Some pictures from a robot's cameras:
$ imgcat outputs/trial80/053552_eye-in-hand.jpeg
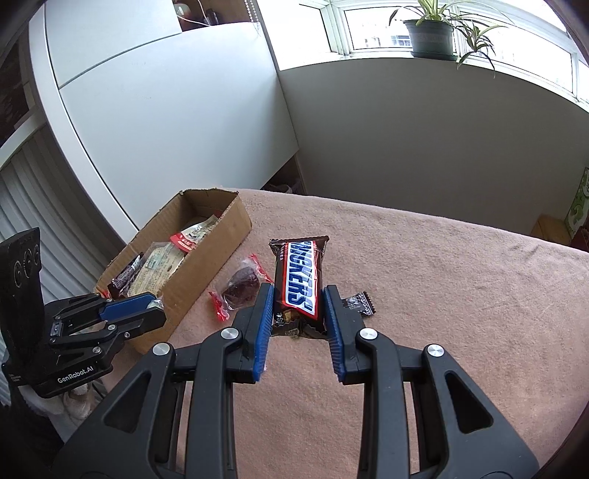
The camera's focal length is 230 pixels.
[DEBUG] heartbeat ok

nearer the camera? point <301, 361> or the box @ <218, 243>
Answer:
That would be point <301, 361>.
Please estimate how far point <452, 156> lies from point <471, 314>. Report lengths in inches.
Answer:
Best guess: 22.7 in.
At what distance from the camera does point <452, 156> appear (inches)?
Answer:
That's 21.4 in.
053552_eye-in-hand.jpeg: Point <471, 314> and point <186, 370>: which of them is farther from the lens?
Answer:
Point <471, 314> is the more distant one.
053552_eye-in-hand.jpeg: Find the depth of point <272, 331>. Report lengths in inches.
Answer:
It's roughly 4.3 in from the lens.
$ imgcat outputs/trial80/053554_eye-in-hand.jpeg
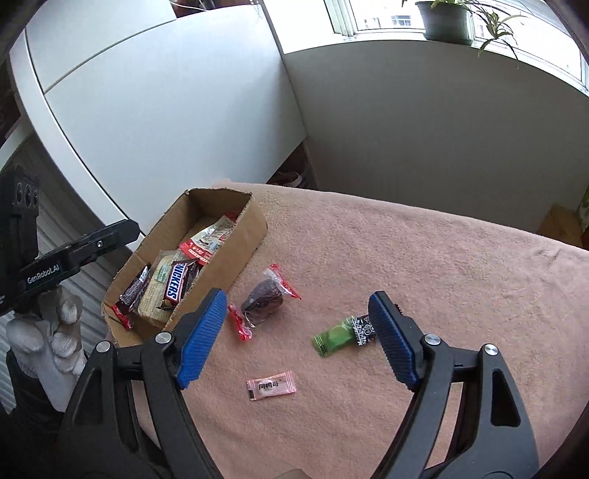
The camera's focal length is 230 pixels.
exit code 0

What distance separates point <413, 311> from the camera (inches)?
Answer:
The camera is 7.6 in from point <413, 311>.
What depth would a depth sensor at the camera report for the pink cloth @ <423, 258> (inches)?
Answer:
Roughly 8.8 in from the viewpoint.
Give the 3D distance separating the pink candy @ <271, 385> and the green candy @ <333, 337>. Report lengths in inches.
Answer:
About 3.0 in.
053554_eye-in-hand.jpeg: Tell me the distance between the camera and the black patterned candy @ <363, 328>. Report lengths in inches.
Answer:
It's roughly 7.6 in from the lens.
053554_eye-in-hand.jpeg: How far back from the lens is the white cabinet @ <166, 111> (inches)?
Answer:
It's 13.5 in away.
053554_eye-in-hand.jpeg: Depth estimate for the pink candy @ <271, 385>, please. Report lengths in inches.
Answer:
7.2 in from the camera.
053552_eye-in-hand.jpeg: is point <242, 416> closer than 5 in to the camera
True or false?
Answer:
False
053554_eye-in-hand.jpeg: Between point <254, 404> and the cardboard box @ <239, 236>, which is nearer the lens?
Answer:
That would be point <254, 404>.
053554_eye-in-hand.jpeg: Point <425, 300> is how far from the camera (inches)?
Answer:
7.7 in.
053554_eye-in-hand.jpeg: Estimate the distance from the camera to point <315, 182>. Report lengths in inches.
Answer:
Around 37.0 in.
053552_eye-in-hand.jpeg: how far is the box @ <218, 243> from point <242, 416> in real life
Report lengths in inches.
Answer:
Close to 8.3 in.
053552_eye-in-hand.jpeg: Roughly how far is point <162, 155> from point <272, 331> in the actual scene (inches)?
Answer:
Roughly 17.6 in in a straight line.
